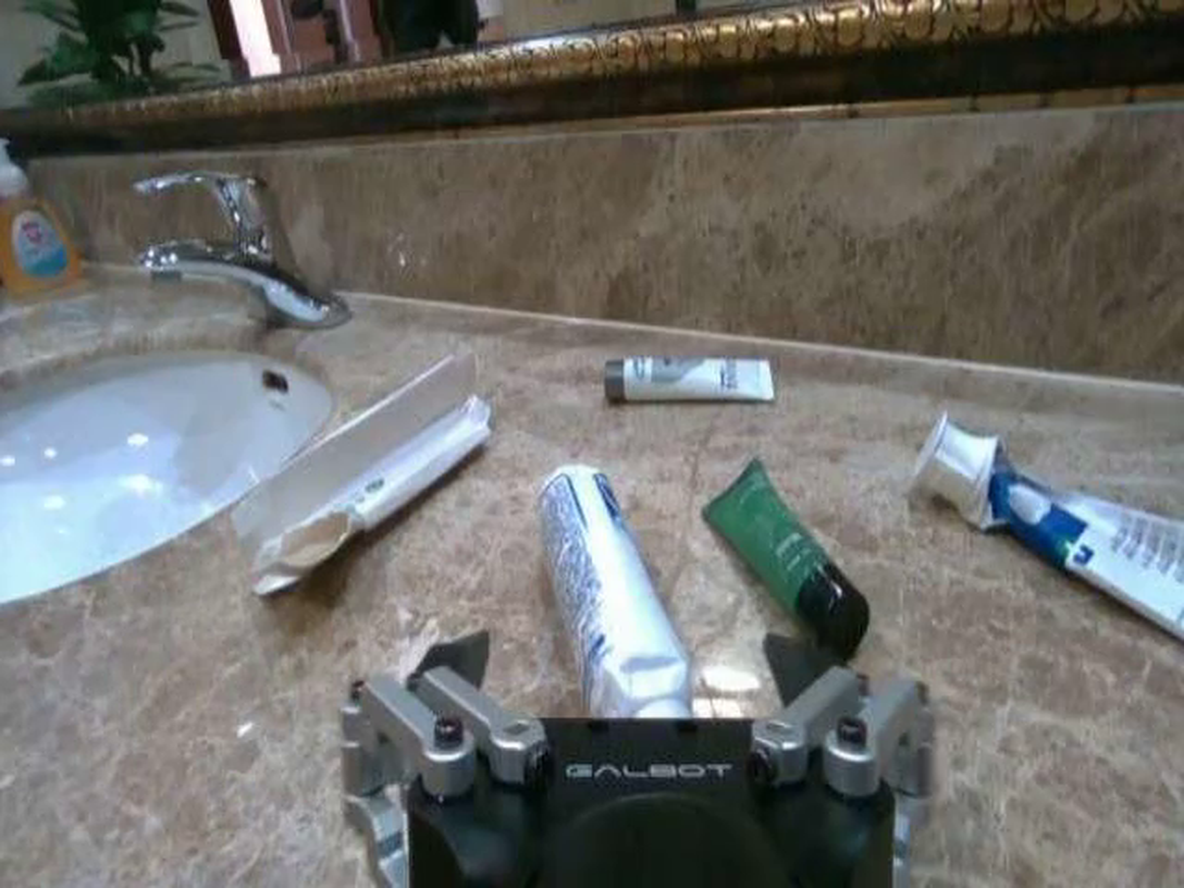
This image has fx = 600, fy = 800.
closest to cam between the white-and-blue toothpaste tube located at column 631, row 655 and the tiny green tube located at column 750, row 513?
=> The white-and-blue toothpaste tube
Give me the longest visible dimension of the tiny green tube located at column 750, row 513.
=> 0.092 meters
